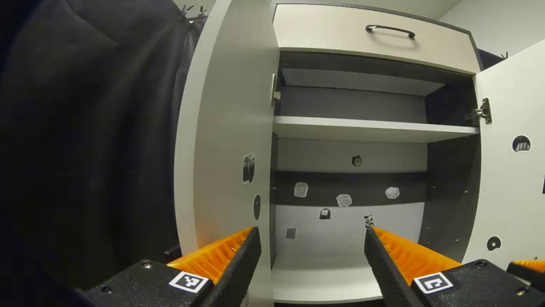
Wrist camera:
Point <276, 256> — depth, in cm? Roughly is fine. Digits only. 64
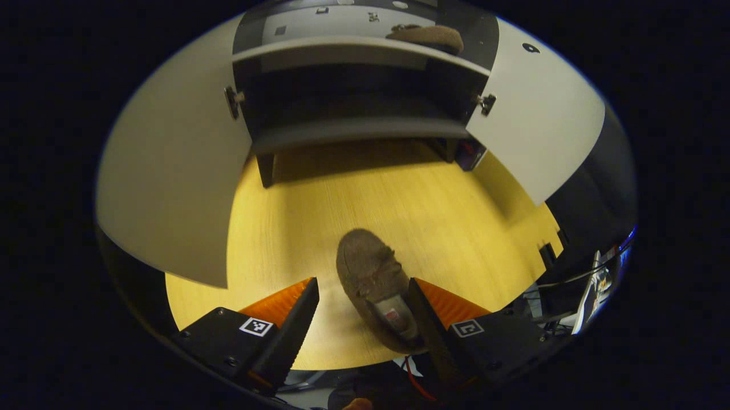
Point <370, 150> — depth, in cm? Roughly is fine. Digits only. 42
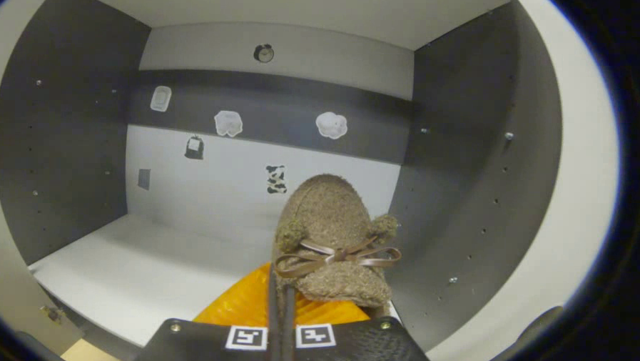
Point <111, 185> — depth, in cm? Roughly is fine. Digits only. 28
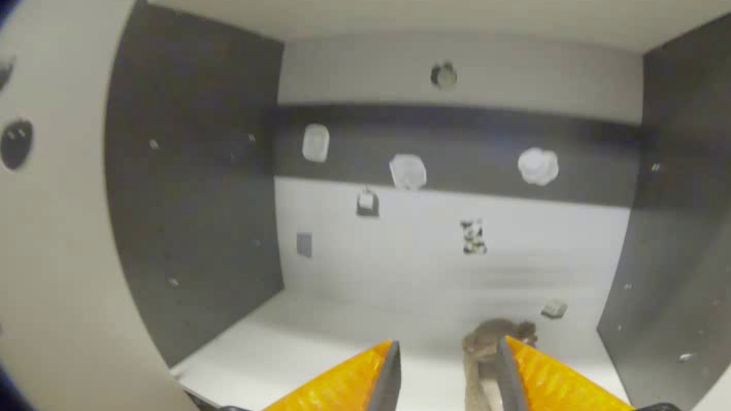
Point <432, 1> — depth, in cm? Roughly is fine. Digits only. 26
